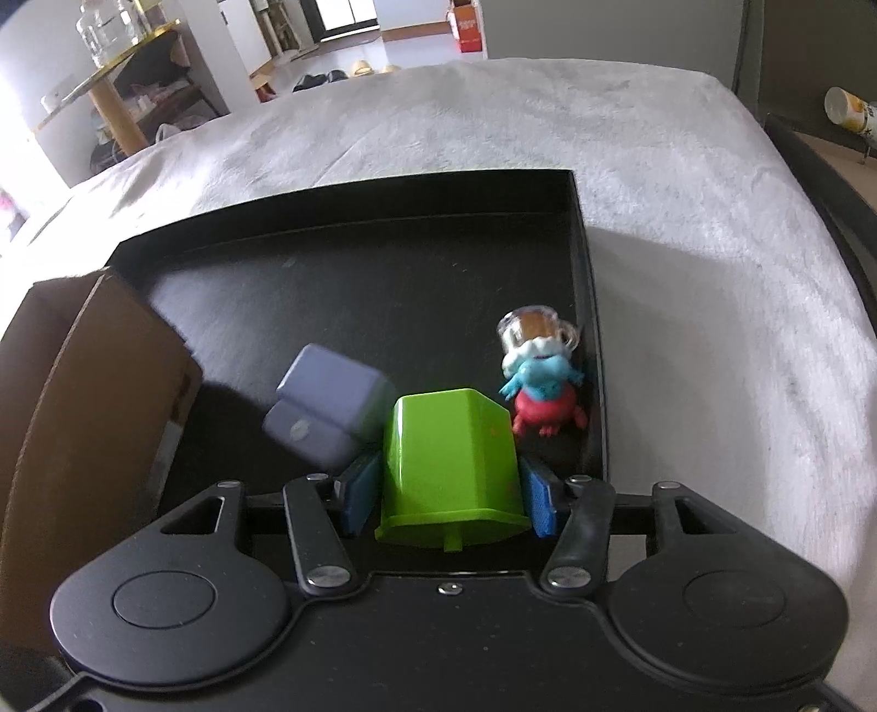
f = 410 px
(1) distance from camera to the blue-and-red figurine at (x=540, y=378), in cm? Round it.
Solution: Approx. 17 cm
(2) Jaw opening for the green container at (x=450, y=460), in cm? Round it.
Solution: Approx. 4 cm
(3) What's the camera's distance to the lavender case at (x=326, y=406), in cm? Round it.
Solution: Approx. 16 cm
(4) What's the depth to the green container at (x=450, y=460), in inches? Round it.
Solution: Approx. 5 in
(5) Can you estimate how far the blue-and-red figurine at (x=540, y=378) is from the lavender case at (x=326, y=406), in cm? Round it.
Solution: Approx. 9 cm
